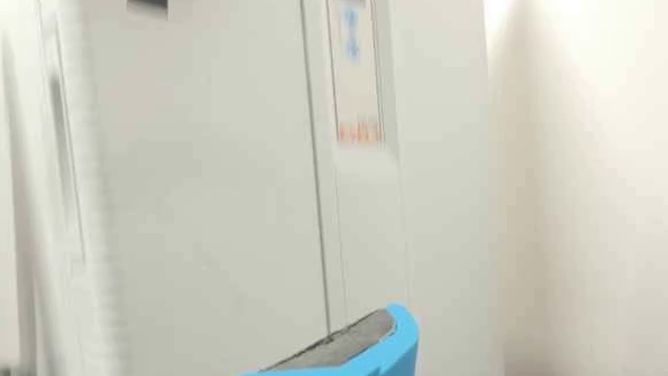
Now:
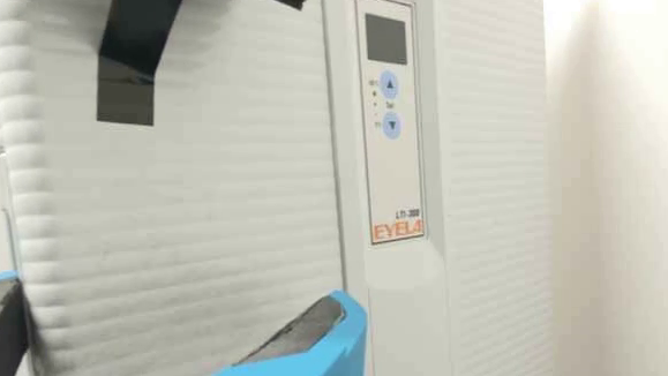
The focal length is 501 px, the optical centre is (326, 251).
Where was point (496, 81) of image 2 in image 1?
[441, 27]
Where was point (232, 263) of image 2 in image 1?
[225, 136]
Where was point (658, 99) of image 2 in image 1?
[578, 51]
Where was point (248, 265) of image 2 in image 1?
[238, 140]
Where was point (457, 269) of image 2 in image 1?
[410, 176]
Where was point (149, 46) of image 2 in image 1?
out of view
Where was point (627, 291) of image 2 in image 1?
[560, 215]
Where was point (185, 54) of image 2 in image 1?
out of view
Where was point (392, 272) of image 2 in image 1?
[355, 169]
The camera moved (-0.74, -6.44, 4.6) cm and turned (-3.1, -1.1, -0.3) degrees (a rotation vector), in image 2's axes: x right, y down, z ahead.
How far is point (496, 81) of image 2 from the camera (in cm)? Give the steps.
Match in image 1: (441, 27)
Lens distortion: small
Without the rotation = (441, 27) rotated by (3.1, 1.1, 0.3) degrees = (456, -7)
Disparity in y = -7 - 81 = -88 px
Pixels from centre = -7 - 251 = -258 px
Depth = (focal length * move down - pixels from centre * move ahead) / disparity = (501 * (-6.44) - (-258) * 4.6) / (-88) = (-3226.44 - (-1186.8)) / (-88) = -2039.64 / (-88) = 23.2 cm
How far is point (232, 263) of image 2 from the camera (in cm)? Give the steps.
Match in image 1: (225, 136)
Lens distortion: small
Without the rotation = (225, 136) rotated by (3.1, 1.1, 0.3) degrees = (234, 107)
Disparity in y = 107 - 263 = -156 px
Pixels from centre = 107 - 251 = -144 px
Depth = (focal length * move down - pixels from centre * move ahead) / disparity = (501 * (-6.44) - (-144) * 4.6) / (-156) = (-3226.44 - (-662.4)) / (-156) = -2564.04 / (-156) = 16.4 cm
